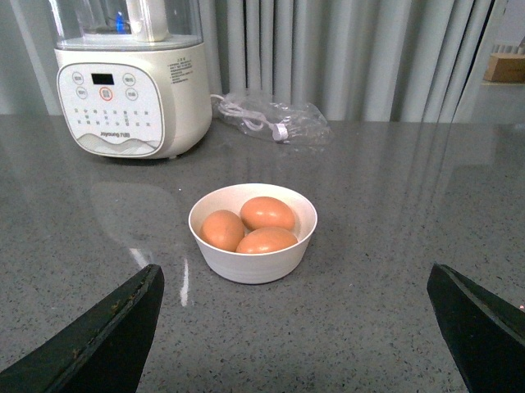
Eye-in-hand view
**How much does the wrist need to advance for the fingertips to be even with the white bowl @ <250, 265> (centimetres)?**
approximately 12.6 cm

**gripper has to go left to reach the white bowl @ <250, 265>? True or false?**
true

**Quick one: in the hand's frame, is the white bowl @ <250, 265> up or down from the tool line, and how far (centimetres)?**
10.7 cm down

